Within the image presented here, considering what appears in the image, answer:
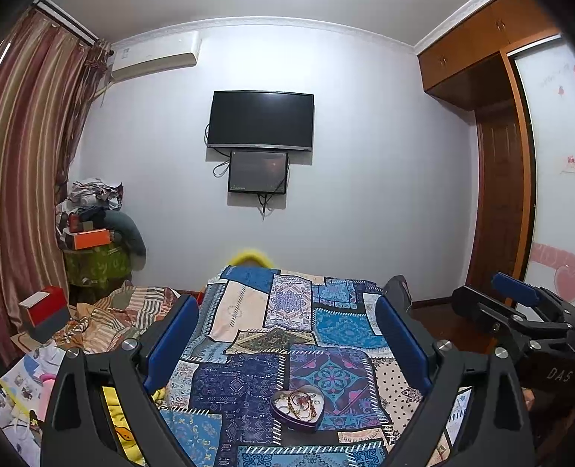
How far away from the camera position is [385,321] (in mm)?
128

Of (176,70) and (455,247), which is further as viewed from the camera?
(455,247)

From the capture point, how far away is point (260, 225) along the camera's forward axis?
164.1 cm

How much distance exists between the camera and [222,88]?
1.446 meters

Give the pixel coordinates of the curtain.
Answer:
(28, 159)

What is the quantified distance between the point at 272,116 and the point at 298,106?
0.200 m

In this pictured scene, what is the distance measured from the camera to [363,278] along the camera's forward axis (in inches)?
69.70

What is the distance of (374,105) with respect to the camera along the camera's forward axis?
1545 millimetres

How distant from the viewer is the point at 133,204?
5.012ft

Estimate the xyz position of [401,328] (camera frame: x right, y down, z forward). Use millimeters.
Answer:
(63, 53, 109)

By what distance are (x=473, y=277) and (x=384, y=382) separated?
6.662ft

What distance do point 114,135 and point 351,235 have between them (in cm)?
215.2

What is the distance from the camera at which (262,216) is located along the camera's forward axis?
64.25 inches

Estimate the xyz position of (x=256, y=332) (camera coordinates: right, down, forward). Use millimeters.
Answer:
(-100, 316, 687)

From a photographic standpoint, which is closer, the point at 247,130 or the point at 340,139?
the point at 247,130

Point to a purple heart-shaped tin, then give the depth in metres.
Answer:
[298, 409], 0.321 metres

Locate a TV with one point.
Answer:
[259, 119]

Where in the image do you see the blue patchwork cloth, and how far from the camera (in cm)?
(248, 385), 38.4 cm

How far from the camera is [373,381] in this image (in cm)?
41.2

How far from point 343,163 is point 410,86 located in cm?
105.6

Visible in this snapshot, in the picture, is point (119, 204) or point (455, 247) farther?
point (455, 247)

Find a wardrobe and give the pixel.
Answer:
(503,180)
